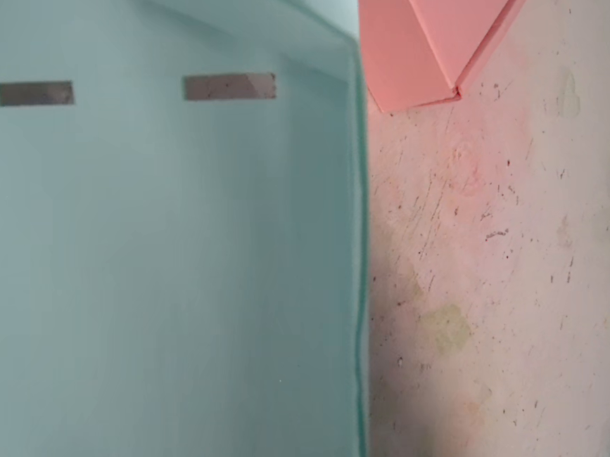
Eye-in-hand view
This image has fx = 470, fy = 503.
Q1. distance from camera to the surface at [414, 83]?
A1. About 205 millimeters

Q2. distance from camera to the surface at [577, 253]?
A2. About 387 millimeters

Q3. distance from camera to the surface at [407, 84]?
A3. About 208 millimeters

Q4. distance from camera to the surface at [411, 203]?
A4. About 248 millimeters

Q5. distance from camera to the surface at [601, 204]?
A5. About 417 millimeters

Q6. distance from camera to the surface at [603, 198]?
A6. About 419 millimeters

